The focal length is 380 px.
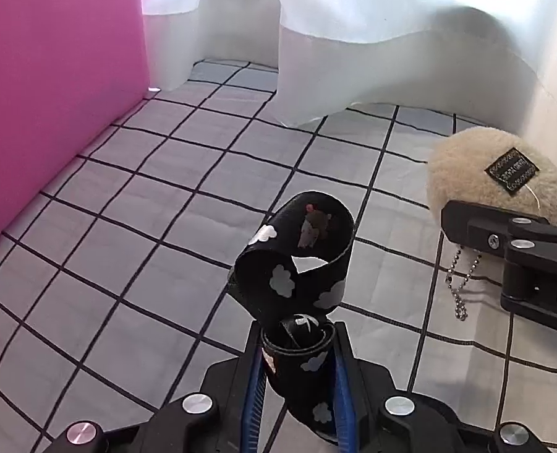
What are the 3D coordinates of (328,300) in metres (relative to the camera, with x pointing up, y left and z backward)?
(-0.022, -0.015, -0.109)

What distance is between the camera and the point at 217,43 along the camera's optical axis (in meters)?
0.323

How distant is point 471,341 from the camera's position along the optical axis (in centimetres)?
15.8

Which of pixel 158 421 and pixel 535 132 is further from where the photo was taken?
pixel 535 132

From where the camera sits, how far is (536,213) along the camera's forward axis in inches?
4.98

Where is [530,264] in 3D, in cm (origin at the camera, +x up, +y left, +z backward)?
(-0.9, -6.5, -8.2)

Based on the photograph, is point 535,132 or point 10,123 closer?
point 10,123

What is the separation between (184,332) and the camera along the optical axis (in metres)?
0.166

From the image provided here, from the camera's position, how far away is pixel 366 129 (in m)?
0.257

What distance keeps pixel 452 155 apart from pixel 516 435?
124 millimetres

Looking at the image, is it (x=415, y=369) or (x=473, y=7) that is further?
(x=473, y=7)

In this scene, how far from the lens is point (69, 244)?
199mm

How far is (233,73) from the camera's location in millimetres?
311

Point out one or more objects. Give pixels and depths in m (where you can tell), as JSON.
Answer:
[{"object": "ball chain", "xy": [458, 289]}, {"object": "checked cloth", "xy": [150, 220], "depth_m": 0.208}, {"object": "black strap", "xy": [298, 257], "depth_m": 0.103}, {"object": "charm", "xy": [484, 182], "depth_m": 0.138}]

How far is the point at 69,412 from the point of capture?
139 millimetres

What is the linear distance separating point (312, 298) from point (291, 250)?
16mm

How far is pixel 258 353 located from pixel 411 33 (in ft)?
0.759

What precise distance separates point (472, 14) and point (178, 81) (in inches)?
9.38
